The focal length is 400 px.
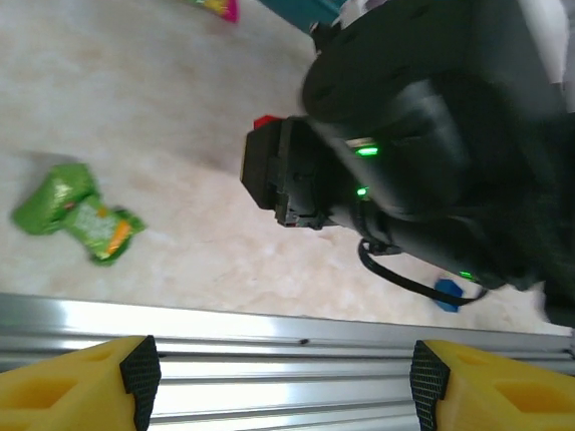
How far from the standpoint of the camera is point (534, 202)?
0.405ft

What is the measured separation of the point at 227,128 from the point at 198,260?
127mm

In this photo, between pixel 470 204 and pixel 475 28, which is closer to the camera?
pixel 475 28

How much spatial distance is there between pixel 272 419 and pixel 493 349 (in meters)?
0.378

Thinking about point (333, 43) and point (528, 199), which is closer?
point (528, 199)

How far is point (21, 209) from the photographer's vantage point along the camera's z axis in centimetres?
27.0

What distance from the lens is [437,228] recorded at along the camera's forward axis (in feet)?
0.560

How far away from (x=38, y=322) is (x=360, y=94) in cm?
27.8

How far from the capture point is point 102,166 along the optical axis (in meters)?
0.311

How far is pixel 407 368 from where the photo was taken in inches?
18.76

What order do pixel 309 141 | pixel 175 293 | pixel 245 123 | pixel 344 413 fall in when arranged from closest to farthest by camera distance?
1. pixel 309 141
2. pixel 175 293
3. pixel 245 123
4. pixel 344 413

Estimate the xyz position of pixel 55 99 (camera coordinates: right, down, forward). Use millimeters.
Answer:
(-178, -89, 297)

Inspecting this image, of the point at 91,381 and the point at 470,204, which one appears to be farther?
the point at 470,204

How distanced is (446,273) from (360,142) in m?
0.461

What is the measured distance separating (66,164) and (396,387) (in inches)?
16.34

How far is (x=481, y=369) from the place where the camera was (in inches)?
2.92

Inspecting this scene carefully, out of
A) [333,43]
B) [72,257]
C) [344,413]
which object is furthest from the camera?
[344,413]

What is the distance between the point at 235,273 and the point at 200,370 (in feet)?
0.290

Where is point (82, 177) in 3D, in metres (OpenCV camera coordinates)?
(-0.149, -0.027, 0.284)

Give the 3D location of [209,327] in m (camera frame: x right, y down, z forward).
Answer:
(-0.069, 0.098, 0.346)

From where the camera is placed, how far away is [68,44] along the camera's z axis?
1.003 feet

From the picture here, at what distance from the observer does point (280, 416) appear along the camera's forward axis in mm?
373

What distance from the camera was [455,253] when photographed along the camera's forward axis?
0.547ft
